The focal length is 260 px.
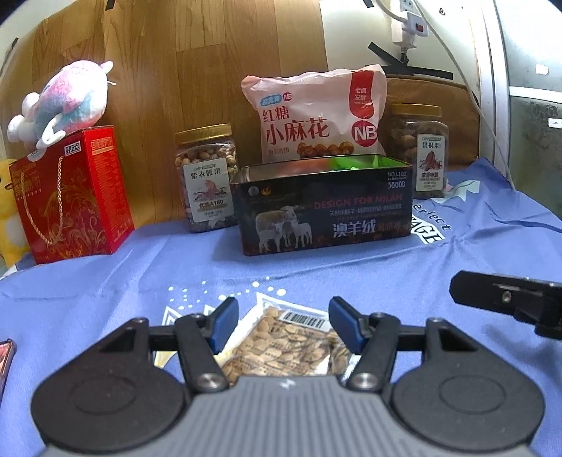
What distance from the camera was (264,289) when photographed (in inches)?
9.01

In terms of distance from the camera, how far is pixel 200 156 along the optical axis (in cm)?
35.0

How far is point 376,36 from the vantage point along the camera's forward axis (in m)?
0.376

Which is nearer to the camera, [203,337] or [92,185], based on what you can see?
[203,337]

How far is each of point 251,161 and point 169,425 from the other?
44.9 centimetres

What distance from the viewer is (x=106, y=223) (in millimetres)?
333

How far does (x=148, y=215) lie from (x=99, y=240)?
130 millimetres

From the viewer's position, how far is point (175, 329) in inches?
3.47

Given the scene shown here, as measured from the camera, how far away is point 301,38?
364mm

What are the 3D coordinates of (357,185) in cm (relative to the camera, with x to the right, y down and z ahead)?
(7.5, -6.0, 26.7)

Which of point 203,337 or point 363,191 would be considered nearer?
point 203,337

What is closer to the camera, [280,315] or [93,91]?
[280,315]

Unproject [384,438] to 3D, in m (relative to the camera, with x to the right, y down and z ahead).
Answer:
(0.019, 0.039, 0.038)

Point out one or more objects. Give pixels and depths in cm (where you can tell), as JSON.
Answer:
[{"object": "white barcode label", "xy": [304, 320], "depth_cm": 18.0}, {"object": "gold-lidded clear jars", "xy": [207, 176]}, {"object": "blue printed cloth", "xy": [351, 274], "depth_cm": 23.5}, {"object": "pink snack bag", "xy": [316, 116], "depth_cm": 36.5}]

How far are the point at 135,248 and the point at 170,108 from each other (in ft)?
0.820

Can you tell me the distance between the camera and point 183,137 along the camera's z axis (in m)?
0.342

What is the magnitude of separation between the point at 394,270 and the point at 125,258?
33.0cm

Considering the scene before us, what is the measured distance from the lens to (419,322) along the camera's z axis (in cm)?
17.1
